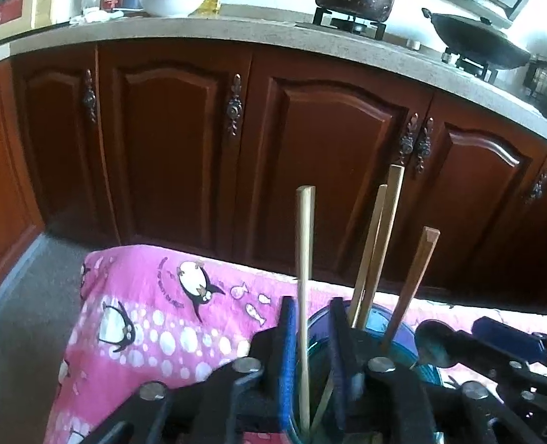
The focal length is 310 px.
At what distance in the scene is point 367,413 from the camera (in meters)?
0.06

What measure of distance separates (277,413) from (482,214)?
0.87 m

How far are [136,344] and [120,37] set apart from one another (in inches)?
25.23

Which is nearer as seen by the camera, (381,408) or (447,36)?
(381,408)

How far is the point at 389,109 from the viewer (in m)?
0.60

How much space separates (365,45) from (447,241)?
0.59 m

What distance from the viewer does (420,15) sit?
0.84m

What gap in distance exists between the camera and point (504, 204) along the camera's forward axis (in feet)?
2.22

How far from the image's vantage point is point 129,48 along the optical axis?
57.0cm

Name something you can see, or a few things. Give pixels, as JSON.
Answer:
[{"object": "cream microwave", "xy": [22, 0]}]

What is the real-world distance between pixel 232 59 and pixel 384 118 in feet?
1.14

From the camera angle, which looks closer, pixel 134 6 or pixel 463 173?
pixel 463 173

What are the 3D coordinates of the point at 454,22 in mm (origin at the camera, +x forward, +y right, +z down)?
(610, 482, -573)

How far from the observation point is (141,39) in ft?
1.82

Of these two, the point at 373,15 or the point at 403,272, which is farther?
the point at 403,272

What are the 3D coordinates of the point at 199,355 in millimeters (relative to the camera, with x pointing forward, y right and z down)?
(274, -75, 128)

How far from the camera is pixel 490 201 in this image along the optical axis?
2.241ft

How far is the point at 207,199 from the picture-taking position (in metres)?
0.81
